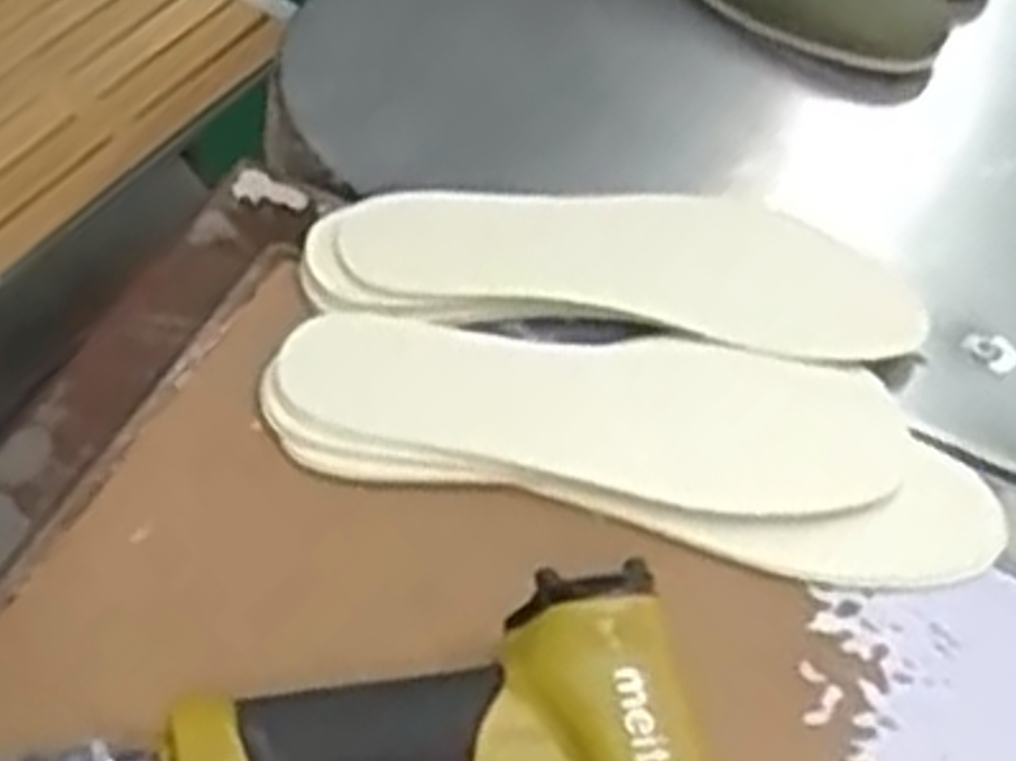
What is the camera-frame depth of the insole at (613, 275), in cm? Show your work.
Edges: (305, 239), (925, 306)
Physical size parallel to the image plane: about 25.9 cm
Apparent size = sqrt((925 - 305)^2 + (306 - 239)^2) = 624 px
Focal length: about 1660 px
Distance from the camera = focal length * physical size / apparent size = 1660 * 25.9 / 624 = 68.9 cm
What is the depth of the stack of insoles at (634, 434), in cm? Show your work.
Edges: (257, 388), (1002, 514)
Physical size parallel to the image plane: about 28.7 cm
Apparent size = sqrt((1002 - 257)^2 + (514 - 388)^2) = 756 px
Distance from the camera = focal length * physical size / apparent size = 1660 * 28.7 / 756 = 63.0 cm
